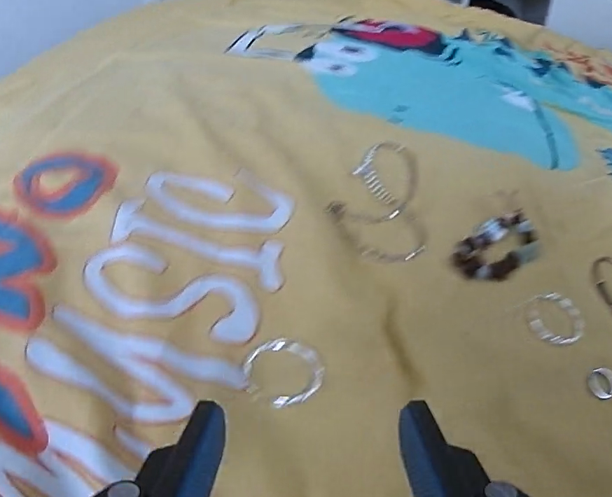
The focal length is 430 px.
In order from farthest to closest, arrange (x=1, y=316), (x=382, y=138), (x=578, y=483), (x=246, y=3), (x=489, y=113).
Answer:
(x=246, y=3) → (x=489, y=113) → (x=382, y=138) → (x=1, y=316) → (x=578, y=483)

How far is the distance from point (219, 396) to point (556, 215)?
302mm

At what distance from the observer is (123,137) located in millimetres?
359

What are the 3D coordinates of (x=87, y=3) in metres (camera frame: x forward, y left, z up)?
(1.546, 0.980, 1.147)

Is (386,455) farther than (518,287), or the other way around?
(518,287)

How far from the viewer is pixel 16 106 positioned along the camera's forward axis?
0.45 metres

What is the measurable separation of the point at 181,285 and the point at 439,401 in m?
0.15

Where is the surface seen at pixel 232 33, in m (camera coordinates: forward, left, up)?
(0.629, 0.119, 0.350)

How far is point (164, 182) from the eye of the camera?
309 mm

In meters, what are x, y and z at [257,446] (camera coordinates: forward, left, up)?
(0.174, 0.022, -0.086)

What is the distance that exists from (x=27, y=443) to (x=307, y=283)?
6.92 inches

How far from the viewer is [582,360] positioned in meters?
0.22

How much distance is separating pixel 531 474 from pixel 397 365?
0.300ft

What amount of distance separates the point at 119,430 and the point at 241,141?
10.00 inches

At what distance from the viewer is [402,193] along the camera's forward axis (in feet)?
1.06

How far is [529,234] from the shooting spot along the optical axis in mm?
293

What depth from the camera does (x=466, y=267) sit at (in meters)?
0.27

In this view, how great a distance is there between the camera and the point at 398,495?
161mm

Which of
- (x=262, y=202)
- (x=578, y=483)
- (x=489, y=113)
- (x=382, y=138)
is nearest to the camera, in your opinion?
(x=578, y=483)

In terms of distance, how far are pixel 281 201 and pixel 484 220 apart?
0.497 ft

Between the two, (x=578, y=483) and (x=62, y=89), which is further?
(x=62, y=89)

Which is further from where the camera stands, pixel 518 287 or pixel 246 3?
pixel 246 3

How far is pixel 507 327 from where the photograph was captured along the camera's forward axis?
0.24m
